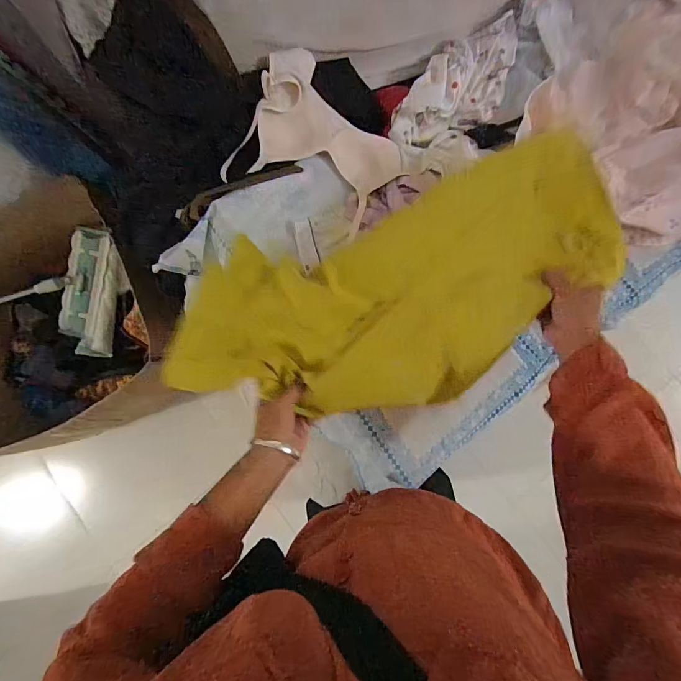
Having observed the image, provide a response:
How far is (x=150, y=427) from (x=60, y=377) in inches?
17.30

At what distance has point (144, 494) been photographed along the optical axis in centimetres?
159.6

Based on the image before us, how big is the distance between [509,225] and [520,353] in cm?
22.7

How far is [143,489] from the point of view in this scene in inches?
62.80

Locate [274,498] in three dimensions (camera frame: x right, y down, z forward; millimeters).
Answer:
(-193, 466, 1074)

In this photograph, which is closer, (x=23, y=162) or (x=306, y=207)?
(x=306, y=207)

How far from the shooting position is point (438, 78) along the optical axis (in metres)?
0.652

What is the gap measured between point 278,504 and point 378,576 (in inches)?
34.97

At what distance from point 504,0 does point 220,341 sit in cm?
87.9

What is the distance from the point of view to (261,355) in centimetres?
46.2

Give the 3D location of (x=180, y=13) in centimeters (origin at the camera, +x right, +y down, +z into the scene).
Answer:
(-24.7, -50.6, 56.4)

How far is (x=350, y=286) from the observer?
0.472 m

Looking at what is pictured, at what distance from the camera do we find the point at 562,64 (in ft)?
2.210

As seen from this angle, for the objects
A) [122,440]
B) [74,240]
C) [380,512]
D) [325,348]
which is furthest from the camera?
[122,440]

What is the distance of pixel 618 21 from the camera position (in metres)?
0.662

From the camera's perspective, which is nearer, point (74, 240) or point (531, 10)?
point (531, 10)

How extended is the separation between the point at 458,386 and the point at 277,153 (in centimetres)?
50.7

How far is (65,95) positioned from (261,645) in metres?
1.246

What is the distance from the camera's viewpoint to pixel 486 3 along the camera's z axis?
72.3cm

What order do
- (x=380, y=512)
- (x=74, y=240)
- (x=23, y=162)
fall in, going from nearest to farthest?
(x=380, y=512) → (x=23, y=162) → (x=74, y=240)

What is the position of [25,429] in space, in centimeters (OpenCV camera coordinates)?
(-99.8, 28.1, 115.5)

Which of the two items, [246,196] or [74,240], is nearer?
[246,196]

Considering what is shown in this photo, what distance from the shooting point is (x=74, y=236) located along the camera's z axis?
1.135m
